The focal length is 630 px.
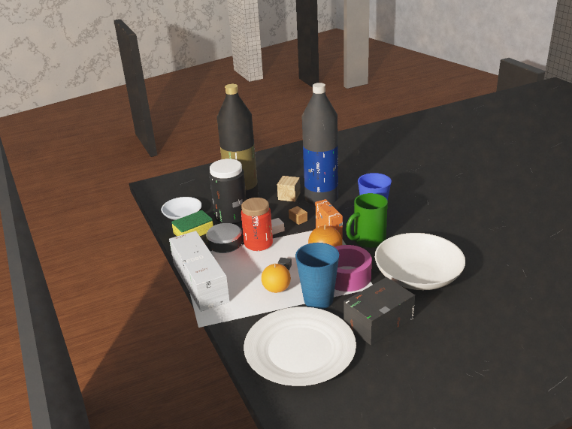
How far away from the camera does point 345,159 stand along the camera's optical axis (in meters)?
1.84

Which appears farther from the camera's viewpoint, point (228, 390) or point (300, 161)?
point (228, 390)

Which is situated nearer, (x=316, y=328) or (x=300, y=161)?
(x=316, y=328)

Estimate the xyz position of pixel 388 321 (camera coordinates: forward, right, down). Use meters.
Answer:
(1.187, 0.194, 0.204)

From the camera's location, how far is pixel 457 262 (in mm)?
1346

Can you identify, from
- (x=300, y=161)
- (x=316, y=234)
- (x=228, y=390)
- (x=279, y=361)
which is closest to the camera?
(x=279, y=361)

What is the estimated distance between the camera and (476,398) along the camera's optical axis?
3.490 ft

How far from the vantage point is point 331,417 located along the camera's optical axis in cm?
104.5

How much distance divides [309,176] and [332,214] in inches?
7.36

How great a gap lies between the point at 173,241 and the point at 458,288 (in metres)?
0.62

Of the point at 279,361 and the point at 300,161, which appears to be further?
the point at 300,161

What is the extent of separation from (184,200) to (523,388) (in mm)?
949

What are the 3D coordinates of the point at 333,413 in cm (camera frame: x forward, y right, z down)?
(105.1, 7.9, 33.4)

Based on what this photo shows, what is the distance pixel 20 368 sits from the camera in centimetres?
221.6

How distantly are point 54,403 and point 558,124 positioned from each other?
5.582ft

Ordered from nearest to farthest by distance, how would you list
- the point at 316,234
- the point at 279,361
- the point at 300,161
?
the point at 279,361 → the point at 316,234 → the point at 300,161

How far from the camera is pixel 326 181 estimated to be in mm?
1591

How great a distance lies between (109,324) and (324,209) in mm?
1282

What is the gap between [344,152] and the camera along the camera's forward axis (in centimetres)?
188.5

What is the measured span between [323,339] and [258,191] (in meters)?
0.61

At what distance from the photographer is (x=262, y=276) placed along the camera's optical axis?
1.31 metres

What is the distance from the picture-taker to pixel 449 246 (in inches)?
54.34

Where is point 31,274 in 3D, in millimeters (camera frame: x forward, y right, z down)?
(1218, -497, 117)
